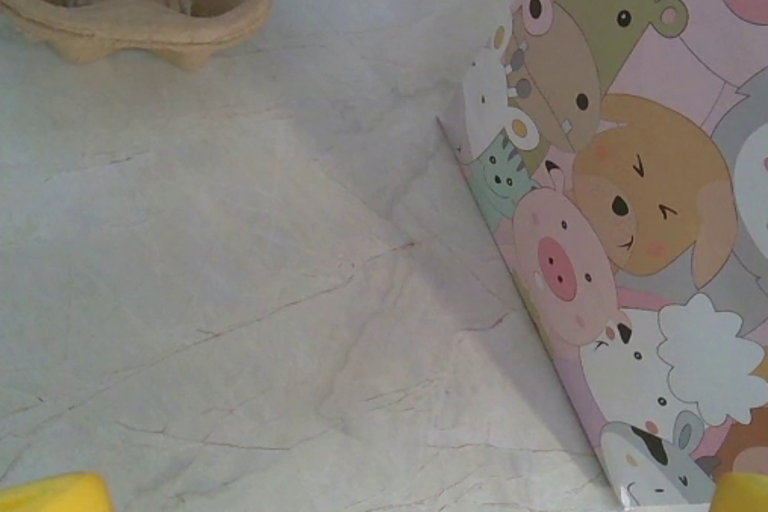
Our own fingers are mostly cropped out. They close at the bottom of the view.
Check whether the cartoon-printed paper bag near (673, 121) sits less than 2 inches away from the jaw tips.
no
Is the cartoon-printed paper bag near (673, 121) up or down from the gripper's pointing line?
up
